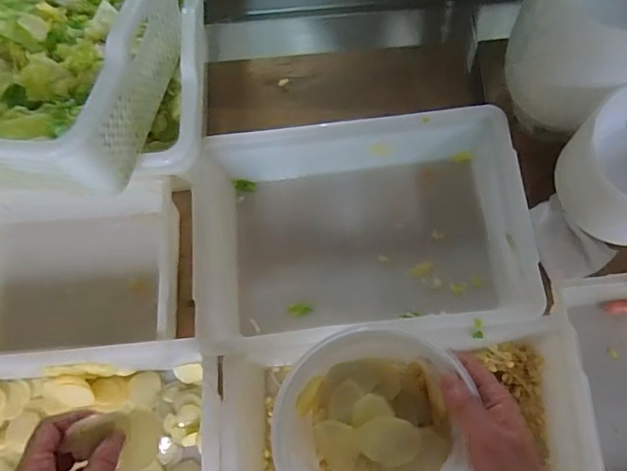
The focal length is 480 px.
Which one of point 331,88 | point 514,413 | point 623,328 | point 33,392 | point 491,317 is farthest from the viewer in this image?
point 331,88

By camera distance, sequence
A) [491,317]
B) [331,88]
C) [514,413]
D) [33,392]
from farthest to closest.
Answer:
[331,88] > [33,392] > [491,317] > [514,413]

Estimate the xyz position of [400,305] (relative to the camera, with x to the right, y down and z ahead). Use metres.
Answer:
(0.119, 0.096, 0.641)

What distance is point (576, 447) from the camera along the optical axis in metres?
0.505

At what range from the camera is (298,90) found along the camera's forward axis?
75.8cm

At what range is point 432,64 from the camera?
2.419ft

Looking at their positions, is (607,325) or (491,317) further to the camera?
(607,325)

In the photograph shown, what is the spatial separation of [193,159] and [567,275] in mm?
509

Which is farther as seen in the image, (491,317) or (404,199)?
(404,199)

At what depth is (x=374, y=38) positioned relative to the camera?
60.63 inches

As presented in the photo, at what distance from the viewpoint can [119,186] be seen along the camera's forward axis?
0.538m

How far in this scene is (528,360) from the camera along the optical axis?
56.5 cm

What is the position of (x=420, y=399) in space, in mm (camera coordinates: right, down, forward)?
(93, 142, 403)

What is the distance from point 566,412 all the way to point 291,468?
0.343m

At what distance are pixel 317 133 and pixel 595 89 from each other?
342mm

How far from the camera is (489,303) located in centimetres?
61.5

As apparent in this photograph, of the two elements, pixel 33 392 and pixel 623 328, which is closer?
pixel 623 328

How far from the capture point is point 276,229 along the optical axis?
0.680m

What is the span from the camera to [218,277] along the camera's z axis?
61.9cm

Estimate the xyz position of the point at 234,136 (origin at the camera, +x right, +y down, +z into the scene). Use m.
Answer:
(-0.100, -0.128, 0.650)

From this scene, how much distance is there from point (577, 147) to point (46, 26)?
2.052 ft

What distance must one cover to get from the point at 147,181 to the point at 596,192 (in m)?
0.553

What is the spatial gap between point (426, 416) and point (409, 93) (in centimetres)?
51.6
